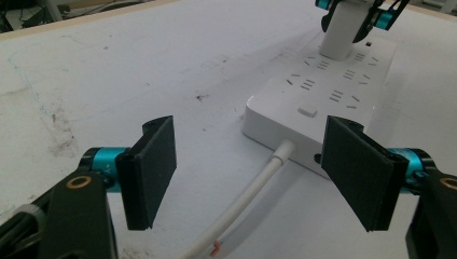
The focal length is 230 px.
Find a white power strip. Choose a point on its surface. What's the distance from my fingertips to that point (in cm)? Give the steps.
Where the fingertips would meet: pixel (248, 145), depth ≈ 11.4 cm
White power strip: pixel (328, 86), depth ≈ 20.4 cm
Forward = object depth − fingertip depth = 20.4 − 11.4 = 9.0 cm
Right of the fingertips ≈ 7.7 cm
Down from the fingertips ≈ -4.5 cm
Distance = √(forward² + right² + down²) = √(9.0² + 7.7² + (-4.5)²) = 12.7 cm
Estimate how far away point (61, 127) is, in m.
0.194
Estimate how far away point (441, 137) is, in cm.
21.0
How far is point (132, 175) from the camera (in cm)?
7.3
